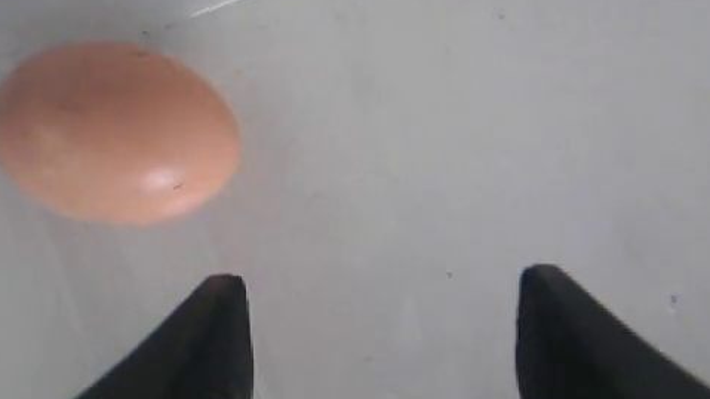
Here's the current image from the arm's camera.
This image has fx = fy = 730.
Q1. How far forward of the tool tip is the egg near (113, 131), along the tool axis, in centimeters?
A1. 4.7

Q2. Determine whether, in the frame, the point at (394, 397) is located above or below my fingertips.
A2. below

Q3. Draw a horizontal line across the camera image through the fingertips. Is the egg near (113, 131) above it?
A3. yes

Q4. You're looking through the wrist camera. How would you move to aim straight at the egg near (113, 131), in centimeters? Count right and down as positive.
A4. -5.7, -1.7

